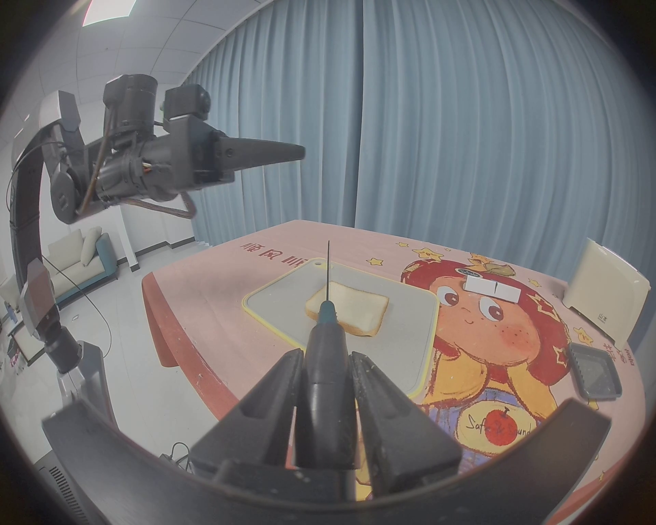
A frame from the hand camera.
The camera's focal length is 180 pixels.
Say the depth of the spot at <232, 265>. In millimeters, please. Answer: Roughly 355 millimeters
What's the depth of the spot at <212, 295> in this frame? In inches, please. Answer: Roughly 10.2 inches
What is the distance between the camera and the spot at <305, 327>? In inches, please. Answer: Roughly 8.2 inches
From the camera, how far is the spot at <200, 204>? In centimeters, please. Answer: Roughly 214.0 centimeters
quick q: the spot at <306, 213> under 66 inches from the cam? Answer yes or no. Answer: Yes
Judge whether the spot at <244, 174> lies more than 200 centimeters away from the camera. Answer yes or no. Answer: No
